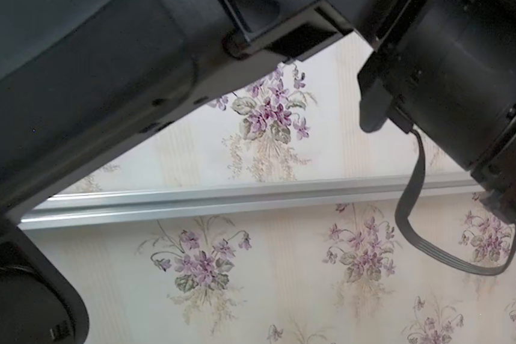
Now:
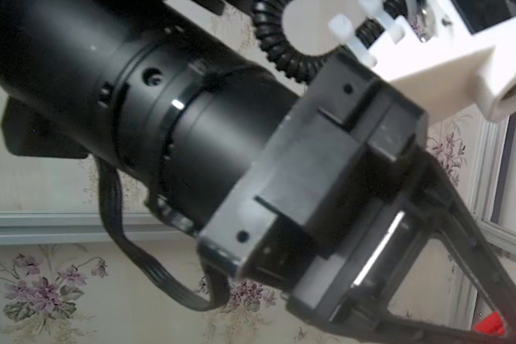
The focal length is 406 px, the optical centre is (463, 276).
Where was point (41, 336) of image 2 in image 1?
[204, 306]
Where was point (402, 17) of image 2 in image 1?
moved
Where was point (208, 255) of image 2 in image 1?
moved
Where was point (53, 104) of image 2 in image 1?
moved
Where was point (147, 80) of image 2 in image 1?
moved
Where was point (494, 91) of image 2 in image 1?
moved
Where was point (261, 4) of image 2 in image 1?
moved
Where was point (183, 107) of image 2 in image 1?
moved
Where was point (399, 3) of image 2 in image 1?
moved
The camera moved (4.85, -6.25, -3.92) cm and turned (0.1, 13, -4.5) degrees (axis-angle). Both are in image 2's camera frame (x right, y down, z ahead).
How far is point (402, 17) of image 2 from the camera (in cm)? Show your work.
Same point in image 1: it moved, so can't triangulate
Estimated depth ≈ 16.1 cm
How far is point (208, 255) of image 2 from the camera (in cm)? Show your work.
Same point in image 1: it moved, so can't triangulate
Estimated depth ≈ 9.9 cm
